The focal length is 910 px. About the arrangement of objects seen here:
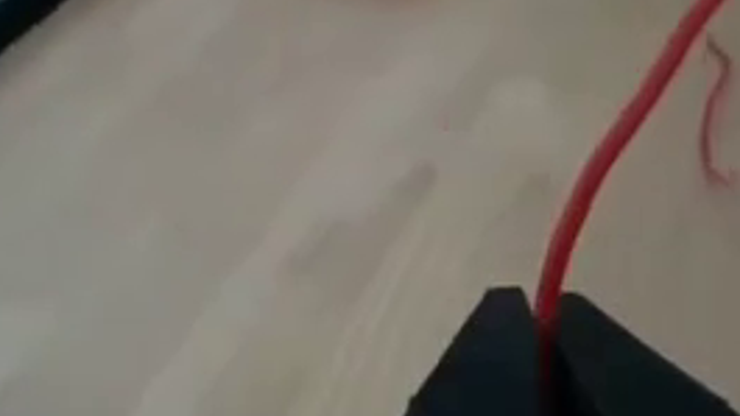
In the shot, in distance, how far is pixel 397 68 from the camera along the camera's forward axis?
1.157 ft

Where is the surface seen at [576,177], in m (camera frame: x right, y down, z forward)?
(0.069, -0.010, 0.297)

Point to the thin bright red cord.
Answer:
[685, 34]

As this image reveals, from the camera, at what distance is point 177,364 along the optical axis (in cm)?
27.3

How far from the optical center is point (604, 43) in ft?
1.124

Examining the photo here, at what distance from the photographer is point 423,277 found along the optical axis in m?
0.279

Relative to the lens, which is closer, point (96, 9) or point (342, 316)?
point (342, 316)

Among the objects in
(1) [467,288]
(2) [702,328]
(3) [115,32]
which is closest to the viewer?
(2) [702,328]

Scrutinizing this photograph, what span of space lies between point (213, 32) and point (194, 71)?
2.6 centimetres

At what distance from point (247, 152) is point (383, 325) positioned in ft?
0.318

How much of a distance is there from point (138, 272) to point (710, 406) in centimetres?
25.0

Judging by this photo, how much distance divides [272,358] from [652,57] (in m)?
0.180

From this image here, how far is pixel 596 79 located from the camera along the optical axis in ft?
1.080

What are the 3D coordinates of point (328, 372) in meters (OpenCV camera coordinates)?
(-0.011, 0.047, 0.261)

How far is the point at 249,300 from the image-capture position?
285mm

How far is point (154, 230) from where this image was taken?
0.313 m

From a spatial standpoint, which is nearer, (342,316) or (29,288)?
(342,316)

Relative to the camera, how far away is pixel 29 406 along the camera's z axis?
27.3 centimetres
